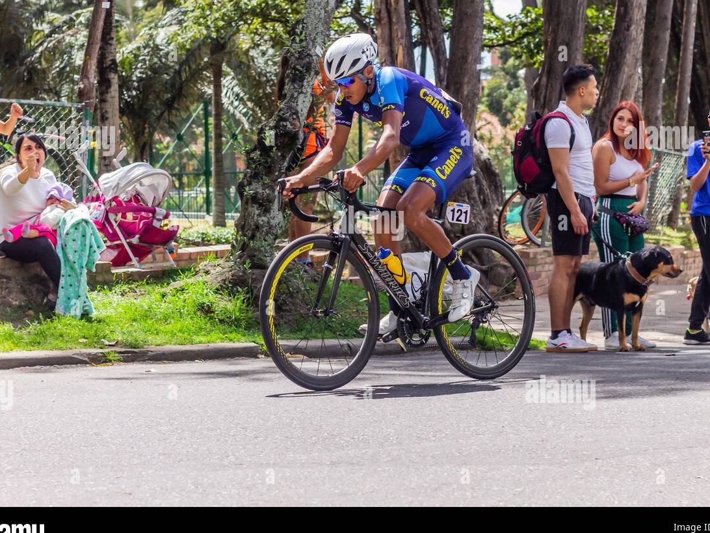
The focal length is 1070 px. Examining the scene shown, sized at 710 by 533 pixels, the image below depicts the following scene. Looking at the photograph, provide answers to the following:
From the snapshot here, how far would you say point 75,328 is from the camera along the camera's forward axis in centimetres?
815

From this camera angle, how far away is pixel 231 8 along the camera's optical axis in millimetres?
25016

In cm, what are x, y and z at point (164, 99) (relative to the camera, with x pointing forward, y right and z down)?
(3364, -600, -525)

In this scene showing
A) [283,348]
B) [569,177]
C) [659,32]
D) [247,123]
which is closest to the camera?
[283,348]

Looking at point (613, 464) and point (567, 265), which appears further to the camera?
point (567, 265)

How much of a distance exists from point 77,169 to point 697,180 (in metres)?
5.79

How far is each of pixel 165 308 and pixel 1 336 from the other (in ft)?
4.70

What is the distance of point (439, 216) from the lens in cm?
680

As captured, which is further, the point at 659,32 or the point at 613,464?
the point at 659,32

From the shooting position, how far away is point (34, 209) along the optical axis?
8.60m

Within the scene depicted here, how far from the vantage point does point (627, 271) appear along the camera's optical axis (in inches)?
331

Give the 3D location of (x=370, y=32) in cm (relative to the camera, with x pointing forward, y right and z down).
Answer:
(2677, 38, -587)

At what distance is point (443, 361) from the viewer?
788 cm

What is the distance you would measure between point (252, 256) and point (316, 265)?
2.52 metres

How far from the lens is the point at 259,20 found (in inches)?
989

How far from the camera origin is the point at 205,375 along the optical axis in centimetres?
708

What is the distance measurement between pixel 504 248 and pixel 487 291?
0.36m

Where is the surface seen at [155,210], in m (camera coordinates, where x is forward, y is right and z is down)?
(10.47, -1.95, -0.55)

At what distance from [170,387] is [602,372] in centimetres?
292

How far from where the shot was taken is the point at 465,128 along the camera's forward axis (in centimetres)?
657

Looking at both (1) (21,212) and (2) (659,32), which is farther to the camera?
(2) (659,32)

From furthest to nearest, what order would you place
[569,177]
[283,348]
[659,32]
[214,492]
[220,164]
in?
[220,164]
[659,32]
[569,177]
[283,348]
[214,492]

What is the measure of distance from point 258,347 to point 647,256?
3089 mm
